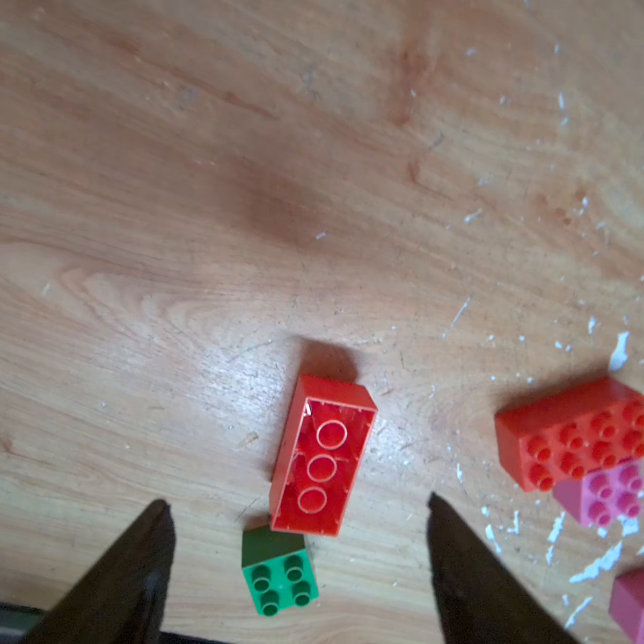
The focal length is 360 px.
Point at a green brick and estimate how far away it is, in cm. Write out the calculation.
Pixel: (277, 575)
Opposite edges: (244, 577), (310, 559)
Size in the image = √((310 − 244)² + (577 − 559)²) = 68 px
True size ≈ 3.2 cm
Depth = focal length × true size / size in the image = 360 × 3.2 / 68 = 16.9 cm
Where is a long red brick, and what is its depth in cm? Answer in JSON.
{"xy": [321, 454], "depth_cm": 15.2}
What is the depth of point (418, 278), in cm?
15.9
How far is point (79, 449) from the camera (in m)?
0.16
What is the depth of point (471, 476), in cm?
19.4
